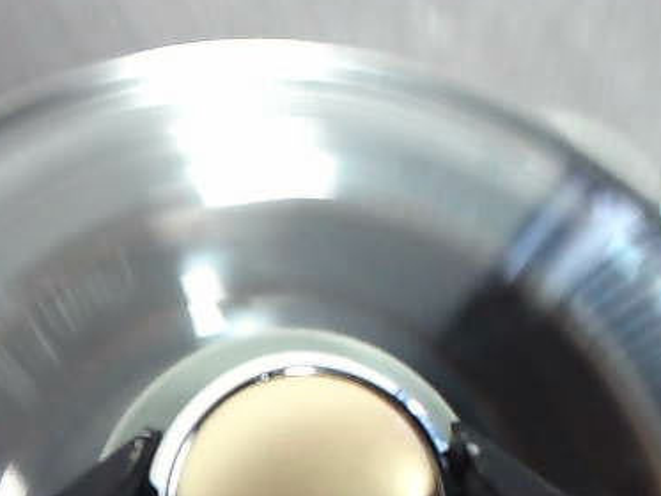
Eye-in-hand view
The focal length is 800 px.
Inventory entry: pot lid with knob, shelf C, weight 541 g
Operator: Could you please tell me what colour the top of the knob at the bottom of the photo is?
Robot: Beige or pale gold
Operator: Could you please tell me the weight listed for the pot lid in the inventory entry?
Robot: 541 g
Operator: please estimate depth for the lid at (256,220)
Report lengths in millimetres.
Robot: 204
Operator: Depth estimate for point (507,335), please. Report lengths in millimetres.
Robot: 199
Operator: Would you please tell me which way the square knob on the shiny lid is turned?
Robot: The knob on the lid is round, not square.
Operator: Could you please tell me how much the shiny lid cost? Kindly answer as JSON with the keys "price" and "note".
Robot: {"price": null, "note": "The price can't be told from the photo."}
